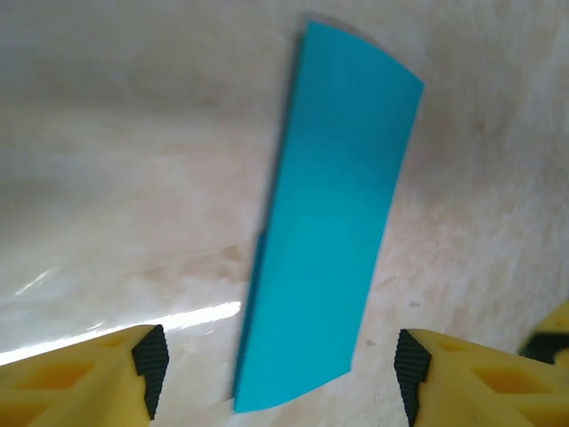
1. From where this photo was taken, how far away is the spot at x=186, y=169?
14.6 centimetres
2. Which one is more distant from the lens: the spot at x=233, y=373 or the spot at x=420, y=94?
the spot at x=420, y=94
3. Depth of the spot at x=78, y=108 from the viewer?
11.9 centimetres
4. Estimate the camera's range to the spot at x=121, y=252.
13.8 centimetres
